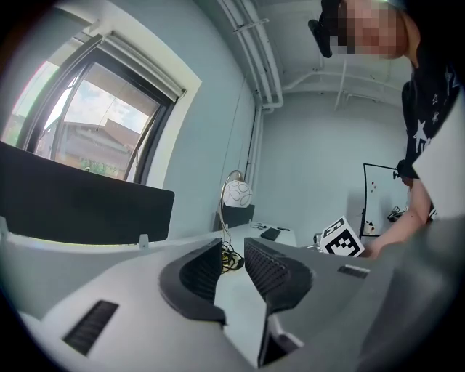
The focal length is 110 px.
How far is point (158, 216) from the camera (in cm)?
39.6
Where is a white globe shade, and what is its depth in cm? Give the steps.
Pixel: (237, 192)
Edges: (224, 192), (251, 195)
Size in the image = sqrt((251 - 224)^2 + (195 - 192)^2) = 27 px
Physical size: about 11.4 cm
Depth = focal length * physical size / size in the image = 110 * 11.4 / 27 = 46.4 cm
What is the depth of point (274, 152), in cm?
161.2
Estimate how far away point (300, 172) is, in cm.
142.1
